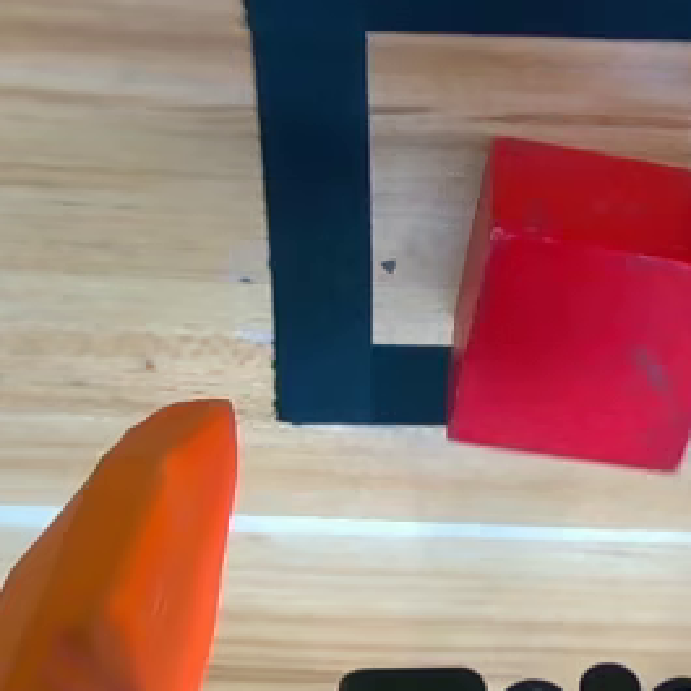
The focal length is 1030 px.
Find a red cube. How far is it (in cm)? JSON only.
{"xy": [603, 275], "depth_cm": 15.4}
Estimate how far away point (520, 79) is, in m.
0.179
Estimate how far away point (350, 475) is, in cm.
22.8
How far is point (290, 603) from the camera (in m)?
0.249
